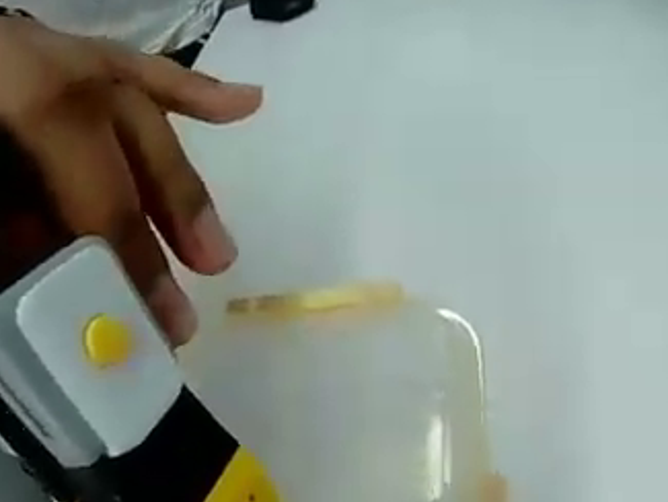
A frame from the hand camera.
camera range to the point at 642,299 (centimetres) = 17.7
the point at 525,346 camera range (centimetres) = 18.4
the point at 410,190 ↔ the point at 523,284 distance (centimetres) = 8.8
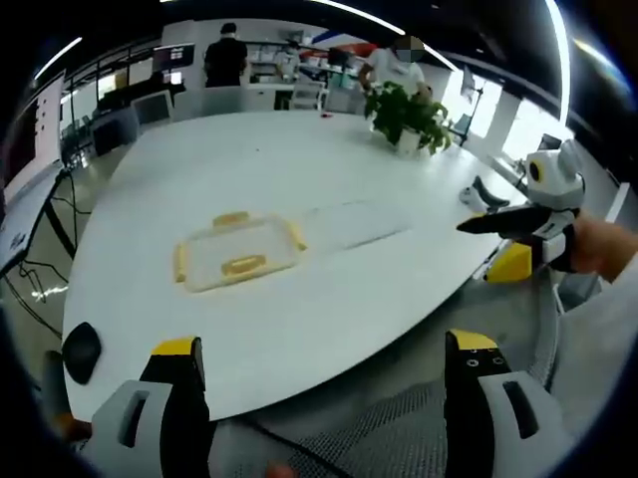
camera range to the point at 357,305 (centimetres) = 27.6
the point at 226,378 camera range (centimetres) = 17.5
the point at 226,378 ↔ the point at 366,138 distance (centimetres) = 94.7
